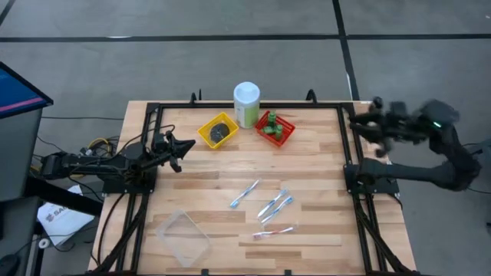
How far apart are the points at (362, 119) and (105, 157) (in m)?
0.833
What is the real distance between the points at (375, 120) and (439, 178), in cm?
34.8
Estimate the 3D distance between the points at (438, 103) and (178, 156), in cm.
76.3
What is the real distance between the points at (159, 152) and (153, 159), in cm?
3.4
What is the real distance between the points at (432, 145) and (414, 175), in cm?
23.3
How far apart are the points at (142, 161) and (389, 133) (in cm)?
74.3
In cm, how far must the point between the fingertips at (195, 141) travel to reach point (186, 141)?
3.3
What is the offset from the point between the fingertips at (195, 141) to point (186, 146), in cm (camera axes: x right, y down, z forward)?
-2.7, 1.9, -1.6
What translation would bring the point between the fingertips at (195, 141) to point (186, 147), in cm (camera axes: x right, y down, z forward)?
-3.0, 2.2, -1.5
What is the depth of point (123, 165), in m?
0.844
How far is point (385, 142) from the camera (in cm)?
59.6
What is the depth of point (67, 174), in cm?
84.1
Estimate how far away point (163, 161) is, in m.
0.859
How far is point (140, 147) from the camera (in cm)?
78.4
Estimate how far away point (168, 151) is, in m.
0.844
